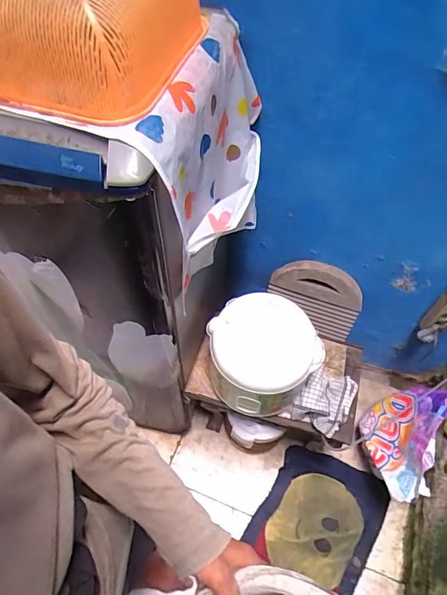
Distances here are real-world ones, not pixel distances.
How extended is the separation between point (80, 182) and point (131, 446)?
328 mm

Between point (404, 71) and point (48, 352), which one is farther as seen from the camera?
point (404, 71)

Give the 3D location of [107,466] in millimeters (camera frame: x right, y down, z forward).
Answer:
(-126, 184, 443)

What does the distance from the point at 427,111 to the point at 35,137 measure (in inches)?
28.27

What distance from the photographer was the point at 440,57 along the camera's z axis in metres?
0.71

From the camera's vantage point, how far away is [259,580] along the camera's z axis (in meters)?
0.42

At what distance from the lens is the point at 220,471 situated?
1379 mm

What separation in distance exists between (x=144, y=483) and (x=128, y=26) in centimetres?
52.8

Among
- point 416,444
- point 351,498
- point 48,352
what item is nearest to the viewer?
point 48,352

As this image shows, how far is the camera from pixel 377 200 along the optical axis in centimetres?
100.9

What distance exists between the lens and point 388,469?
1193 mm

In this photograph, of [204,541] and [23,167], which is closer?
[204,541]

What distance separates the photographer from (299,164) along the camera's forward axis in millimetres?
1011

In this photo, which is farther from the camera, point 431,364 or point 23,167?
point 431,364

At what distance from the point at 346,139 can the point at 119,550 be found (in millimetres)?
895

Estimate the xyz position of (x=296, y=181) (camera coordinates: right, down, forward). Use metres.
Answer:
(0.189, -0.300, 1.053)

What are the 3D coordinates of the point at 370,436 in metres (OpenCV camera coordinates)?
(0.464, 0.439, 1.288)

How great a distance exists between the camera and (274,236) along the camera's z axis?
1.20 metres

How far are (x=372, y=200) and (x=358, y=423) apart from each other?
2.516 ft

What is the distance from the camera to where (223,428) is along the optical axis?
1423mm

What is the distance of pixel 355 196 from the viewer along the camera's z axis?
1.03 meters

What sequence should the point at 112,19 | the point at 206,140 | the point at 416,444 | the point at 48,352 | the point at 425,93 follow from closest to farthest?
the point at 48,352 < the point at 112,19 < the point at 206,140 < the point at 425,93 < the point at 416,444

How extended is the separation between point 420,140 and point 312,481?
3.488 feet
